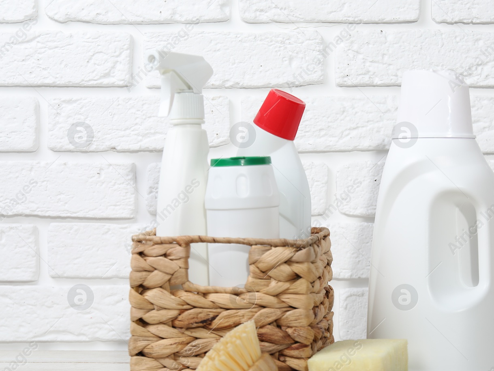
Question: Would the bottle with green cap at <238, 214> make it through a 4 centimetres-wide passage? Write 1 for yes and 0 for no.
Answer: 0

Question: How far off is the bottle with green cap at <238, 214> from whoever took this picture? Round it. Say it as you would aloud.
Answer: Eighty centimetres

